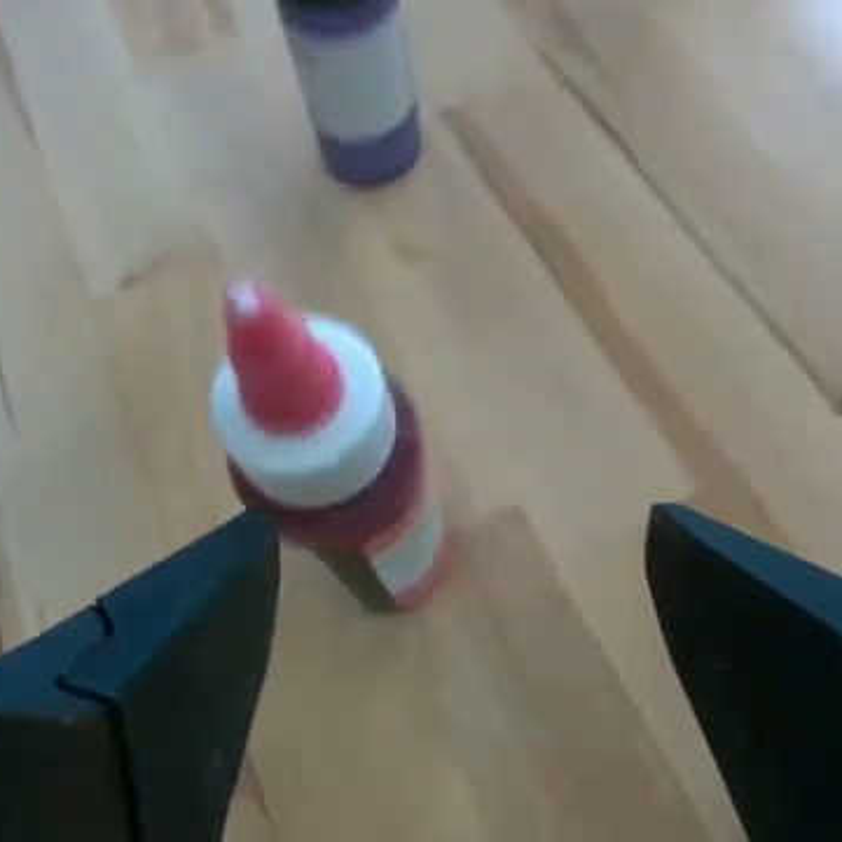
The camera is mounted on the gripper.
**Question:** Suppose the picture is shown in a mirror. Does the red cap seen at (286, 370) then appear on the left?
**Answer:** No.

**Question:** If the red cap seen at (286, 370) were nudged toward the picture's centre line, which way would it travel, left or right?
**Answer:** Right.

